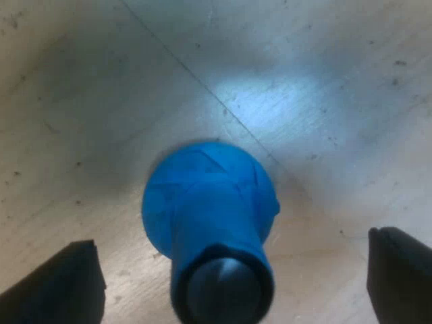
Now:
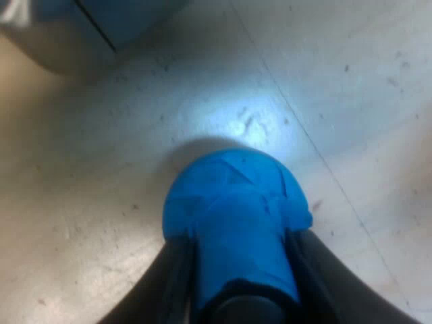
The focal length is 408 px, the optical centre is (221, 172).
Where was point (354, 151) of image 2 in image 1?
[239, 67]
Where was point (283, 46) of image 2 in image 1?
out of view
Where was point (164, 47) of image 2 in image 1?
out of view
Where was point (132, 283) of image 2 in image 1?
[26, 247]
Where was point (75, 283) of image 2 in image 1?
out of view
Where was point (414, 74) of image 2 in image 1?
out of view
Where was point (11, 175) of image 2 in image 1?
out of view
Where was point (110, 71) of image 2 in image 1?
out of view
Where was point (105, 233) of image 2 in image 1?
out of view
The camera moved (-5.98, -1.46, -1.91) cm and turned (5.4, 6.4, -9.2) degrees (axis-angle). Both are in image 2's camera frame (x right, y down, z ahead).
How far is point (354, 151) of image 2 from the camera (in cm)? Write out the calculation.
Same point in image 1: (239, 67)
Lens distortion: small
With the camera's turn undone = (239, 67) rotated by (-5.4, -6.4, 9.2) degrees = (207, 108)
Disparity in x = 207 - 354 = -147 px
Pixels from centre = 207 - 221 = -14 px
Depth = (focal length × move right - pixels from centre × move ahead) / disparity = (408 × (-5.98) - (-14) × (-1.91)) / (-147) = (-2439.84 - 26.74) / (-147) = -2466.58 / (-147) = 16.8 cm
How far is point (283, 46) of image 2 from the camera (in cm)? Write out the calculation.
Same point in image 1: out of view, so can't triangulate
Estimated depth ≈ 15.6 cm
